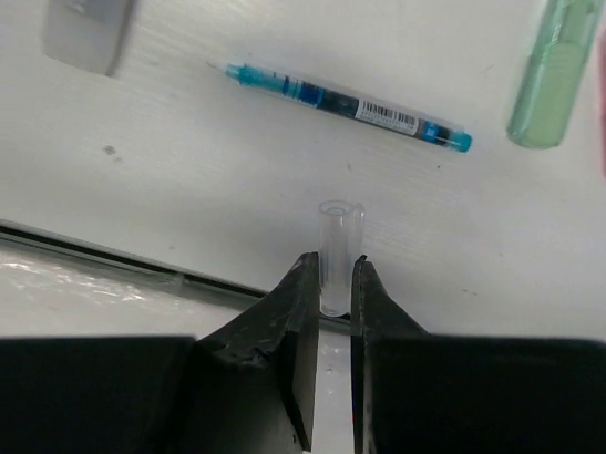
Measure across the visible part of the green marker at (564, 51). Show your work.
Real size ≈ 2.6 cm
Endpoints: (535, 42), (587, 58)
Size in pixels = √((587 − 535)² + (58 − 42)²) = 54 px
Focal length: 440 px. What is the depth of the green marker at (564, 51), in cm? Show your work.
Distance = focal length × real size ÷ size in pixels = 440 × 2.6 ÷ 54 = 21.2 cm
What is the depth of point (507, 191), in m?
0.230
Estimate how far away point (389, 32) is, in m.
0.187
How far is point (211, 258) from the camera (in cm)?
20.9
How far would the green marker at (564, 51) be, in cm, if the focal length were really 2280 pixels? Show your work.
Distance = focal length × real size ÷ size in pixels = 2280 × 2.6 ÷ 54 = 109.8 cm
